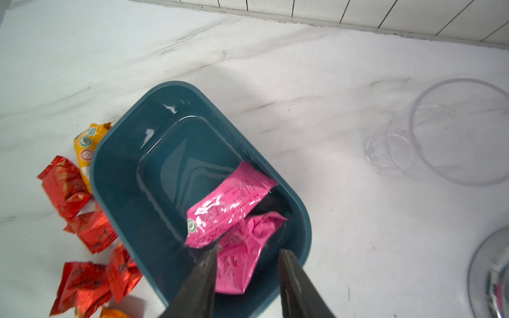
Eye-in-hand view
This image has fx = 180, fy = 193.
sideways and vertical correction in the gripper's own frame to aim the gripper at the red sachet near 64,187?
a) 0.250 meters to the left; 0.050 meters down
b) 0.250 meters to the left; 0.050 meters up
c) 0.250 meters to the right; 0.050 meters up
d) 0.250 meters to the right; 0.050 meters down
a

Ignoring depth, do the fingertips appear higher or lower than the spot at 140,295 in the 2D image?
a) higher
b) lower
a

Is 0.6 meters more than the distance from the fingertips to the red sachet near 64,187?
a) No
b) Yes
b

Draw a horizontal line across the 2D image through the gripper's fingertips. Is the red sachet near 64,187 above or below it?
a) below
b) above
b

